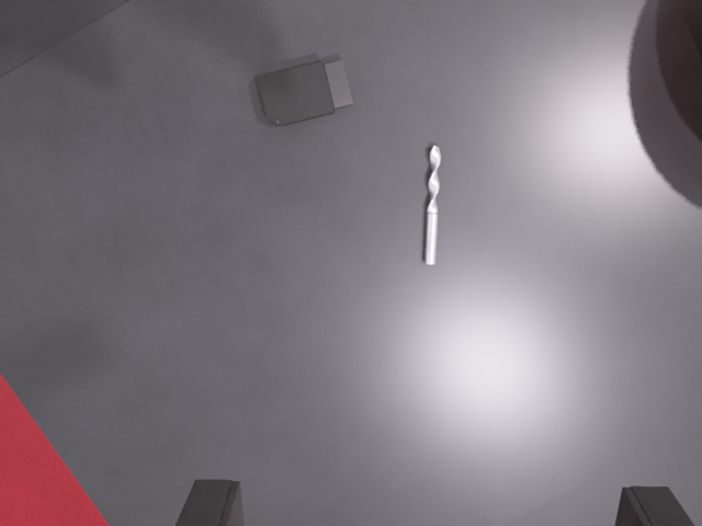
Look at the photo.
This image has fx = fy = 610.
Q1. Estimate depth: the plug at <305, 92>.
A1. 309 mm

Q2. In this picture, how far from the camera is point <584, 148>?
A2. 330 mm

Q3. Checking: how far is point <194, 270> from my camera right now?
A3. 335 mm

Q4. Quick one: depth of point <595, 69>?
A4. 322 mm

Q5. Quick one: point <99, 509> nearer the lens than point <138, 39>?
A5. no

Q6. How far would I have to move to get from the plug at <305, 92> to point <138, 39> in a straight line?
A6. 90 mm

